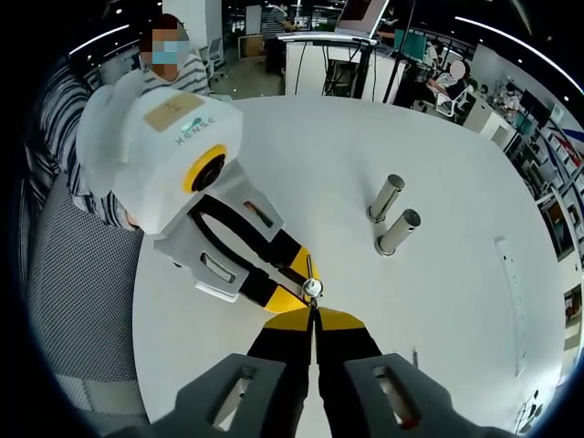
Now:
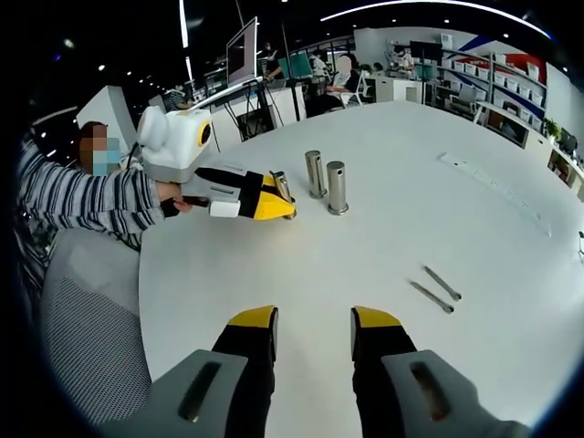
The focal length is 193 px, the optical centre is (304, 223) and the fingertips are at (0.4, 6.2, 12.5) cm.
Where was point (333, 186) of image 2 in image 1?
[395, 229]
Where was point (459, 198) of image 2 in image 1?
[484, 300]
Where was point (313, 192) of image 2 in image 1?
[371, 212]
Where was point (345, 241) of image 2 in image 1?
[371, 289]
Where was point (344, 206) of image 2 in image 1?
[391, 250]
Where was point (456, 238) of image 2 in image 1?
[454, 339]
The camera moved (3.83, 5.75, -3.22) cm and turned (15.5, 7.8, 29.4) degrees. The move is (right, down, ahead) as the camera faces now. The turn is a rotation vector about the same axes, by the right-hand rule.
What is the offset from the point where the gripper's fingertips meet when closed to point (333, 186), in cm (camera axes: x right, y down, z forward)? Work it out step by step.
Same point in image 1: (395, 229)
Lens distortion: small
Corrected for the turn = (395, 229) rotated by (-15.5, -7.8, -29.4) degrees = (371, 241)
Shift in y = 241 - 186 = 55 px
Pixels from centre = 241 - 223 = 18 px
Depth = (focal length * move down - pixels from centre * move ahead) / shift = (193 * 5.75 - 18 * (-3.22)) / 55 = (1109.75 - (-57.96)) / 55 = 1167.71 / 55 = 21.2 cm
Right of the camera = (x - centre x) * depth / focal length = (333 - 304) * 21.2 / 193 = 3.2 cm
Down from the camera = (y - centre y) * depth / focal length = (186 - 223) * 21.2 / 193 = -4.1 cm
Offset = (right, down, depth) - fingertips = (3.2, -4.1, 21.2) - (0.4, 6.2, 12.5) = (2.8, -10.3, 8.7) cm
Is that point where the fingertips would close? no
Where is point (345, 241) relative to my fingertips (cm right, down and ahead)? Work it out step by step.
Same point in image 1: (371, 289)
Lens distortion: small
Corrected for the turn = (371, 289) rotated by (-15.5, -7.8, -29.4) degrees = (388, 307)
Shift in y = 307 - 241 = 66 px
Pixels from centre = 307 - 223 = 84 px
Depth = (focal length * move down - pixels from centre * move ahead) / shift = (193 * 5.75 - 84 * (-3.22)) / 66 = (1109.75 - (-270.48)) / 66 = 1380.23 / 66 = 20.9 cm
Right of the camera ≈ 4.6 cm
Down from the camera ≈ 2.0 cm
Offset = (right, down, depth) - fingertips = (4.6, 2.0, 20.9) - (0.4, 6.2, 12.5) = (4.2, -4.2, 8.4) cm
Is that point where the fingertips would close? no
